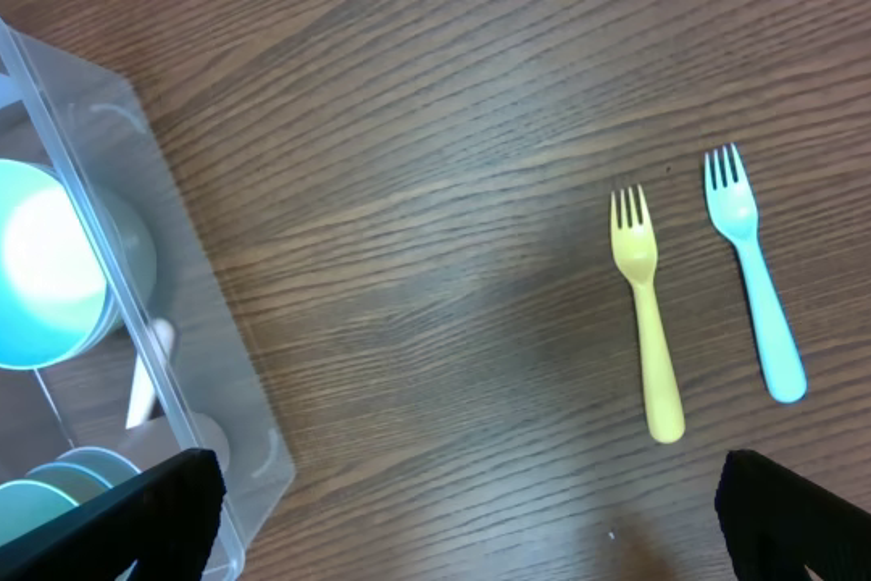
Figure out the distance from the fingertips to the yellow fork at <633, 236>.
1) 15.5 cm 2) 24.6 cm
2
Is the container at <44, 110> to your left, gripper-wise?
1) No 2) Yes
2
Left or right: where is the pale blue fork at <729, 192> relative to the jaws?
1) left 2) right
2
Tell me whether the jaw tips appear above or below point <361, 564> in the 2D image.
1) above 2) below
1
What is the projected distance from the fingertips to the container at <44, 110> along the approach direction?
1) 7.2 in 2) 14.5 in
1
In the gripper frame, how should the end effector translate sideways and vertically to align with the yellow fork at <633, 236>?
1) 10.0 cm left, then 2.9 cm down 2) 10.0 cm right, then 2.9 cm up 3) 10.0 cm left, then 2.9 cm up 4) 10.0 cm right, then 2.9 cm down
4
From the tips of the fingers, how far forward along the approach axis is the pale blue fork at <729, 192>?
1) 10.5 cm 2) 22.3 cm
2
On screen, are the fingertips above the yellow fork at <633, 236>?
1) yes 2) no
2
